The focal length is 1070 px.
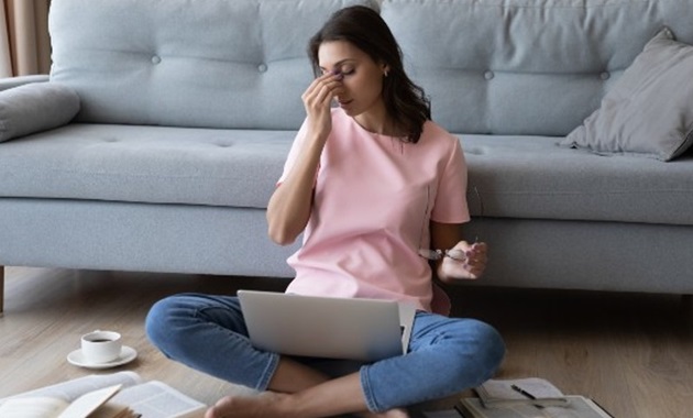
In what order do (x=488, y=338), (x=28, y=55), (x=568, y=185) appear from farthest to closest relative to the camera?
(x=28, y=55) > (x=568, y=185) > (x=488, y=338)

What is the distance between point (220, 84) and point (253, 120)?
143mm

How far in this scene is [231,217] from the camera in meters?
2.54

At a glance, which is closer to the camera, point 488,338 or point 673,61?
point 488,338

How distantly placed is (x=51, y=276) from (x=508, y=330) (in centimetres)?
134

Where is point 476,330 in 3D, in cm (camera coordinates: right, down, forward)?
(24, 22, 194)

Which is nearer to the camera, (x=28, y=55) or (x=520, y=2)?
(x=520, y=2)

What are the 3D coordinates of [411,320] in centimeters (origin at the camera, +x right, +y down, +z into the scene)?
(12, 21, 203)

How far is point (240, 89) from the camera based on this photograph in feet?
10.2

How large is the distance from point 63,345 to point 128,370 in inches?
9.1

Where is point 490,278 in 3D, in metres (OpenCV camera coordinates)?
(0.33, 0.16, 2.50)

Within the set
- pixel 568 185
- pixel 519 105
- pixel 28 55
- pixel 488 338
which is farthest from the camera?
pixel 28 55

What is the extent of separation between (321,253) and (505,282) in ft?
1.80

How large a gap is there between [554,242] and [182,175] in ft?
2.89

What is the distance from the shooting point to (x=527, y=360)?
2.44m

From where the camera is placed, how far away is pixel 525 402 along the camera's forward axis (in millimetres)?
2107

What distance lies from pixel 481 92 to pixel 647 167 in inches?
27.6

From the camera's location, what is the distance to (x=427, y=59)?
304cm

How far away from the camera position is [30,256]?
2.62 meters

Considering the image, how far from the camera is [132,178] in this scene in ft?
8.29

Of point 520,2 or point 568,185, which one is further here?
point 520,2

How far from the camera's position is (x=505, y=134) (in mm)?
3025

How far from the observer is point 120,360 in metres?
2.37
